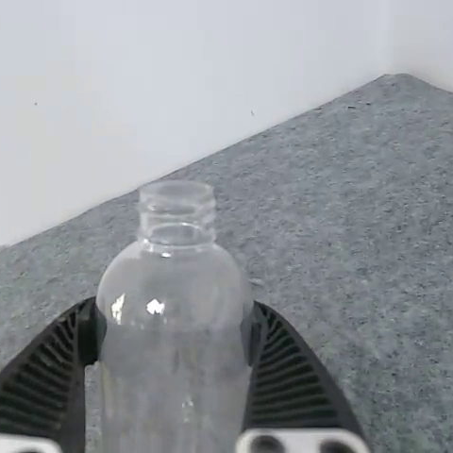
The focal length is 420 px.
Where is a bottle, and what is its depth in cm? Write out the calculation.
Pixel: (174, 301)
Endpoints: (101, 316), (249, 316)
Apparent size = 249 - 101 = 148 px
True size: about 4.2 cm
Distance from the camera = focal length * true size / apparent size = 420 * 4.2 / 148 = 11.9 cm
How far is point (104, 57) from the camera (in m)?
0.433
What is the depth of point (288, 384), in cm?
9.4
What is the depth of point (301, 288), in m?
0.317
